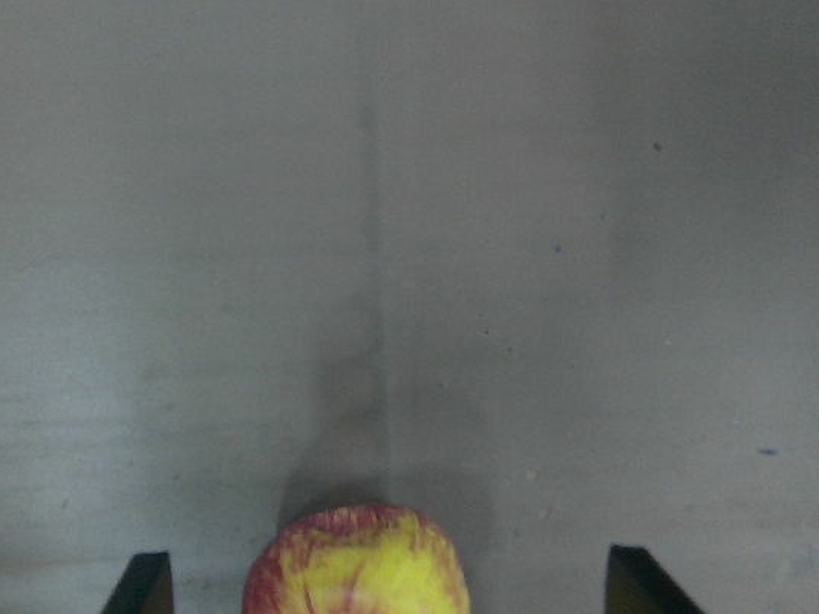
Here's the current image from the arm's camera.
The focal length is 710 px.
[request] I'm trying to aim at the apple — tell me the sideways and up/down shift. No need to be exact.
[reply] 0.01 meters left / 0.02 meters down
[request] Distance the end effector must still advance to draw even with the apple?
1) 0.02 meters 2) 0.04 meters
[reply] 1
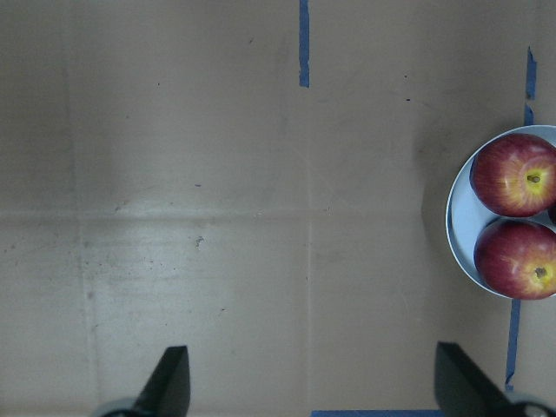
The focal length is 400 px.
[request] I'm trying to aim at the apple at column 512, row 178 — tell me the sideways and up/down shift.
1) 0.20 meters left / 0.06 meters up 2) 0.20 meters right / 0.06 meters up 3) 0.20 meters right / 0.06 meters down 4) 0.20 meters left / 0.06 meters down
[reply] 2
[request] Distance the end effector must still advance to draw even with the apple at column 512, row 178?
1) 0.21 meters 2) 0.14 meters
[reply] 1
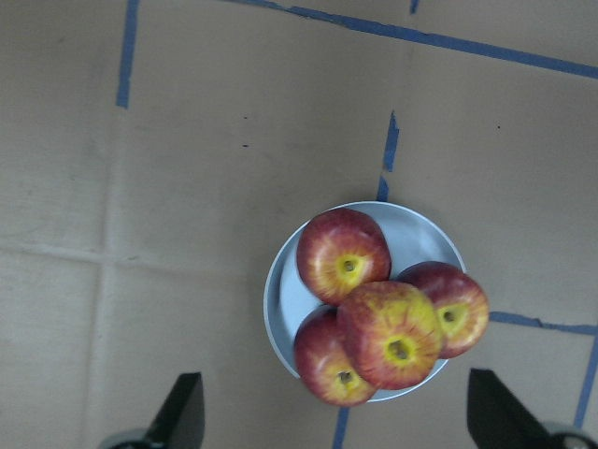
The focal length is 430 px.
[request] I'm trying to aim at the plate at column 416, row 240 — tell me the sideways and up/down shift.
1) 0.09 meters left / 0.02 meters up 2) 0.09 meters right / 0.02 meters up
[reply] 2
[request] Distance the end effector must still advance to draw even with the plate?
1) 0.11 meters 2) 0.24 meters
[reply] 2
